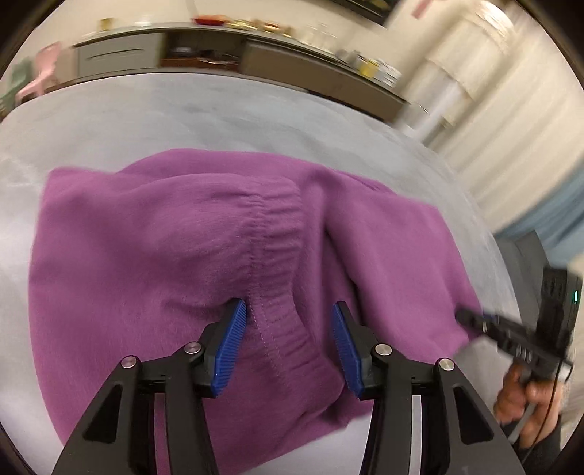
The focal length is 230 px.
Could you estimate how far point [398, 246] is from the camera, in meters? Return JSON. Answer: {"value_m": 0.176}
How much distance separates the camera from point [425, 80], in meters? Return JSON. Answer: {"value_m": 1.005}
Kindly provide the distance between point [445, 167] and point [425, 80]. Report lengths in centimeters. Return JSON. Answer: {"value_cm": 117.6}
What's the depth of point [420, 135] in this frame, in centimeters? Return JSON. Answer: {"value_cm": 133.2}
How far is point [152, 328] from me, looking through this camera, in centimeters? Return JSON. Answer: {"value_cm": 9.5}
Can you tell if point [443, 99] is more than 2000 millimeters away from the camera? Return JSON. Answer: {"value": false}
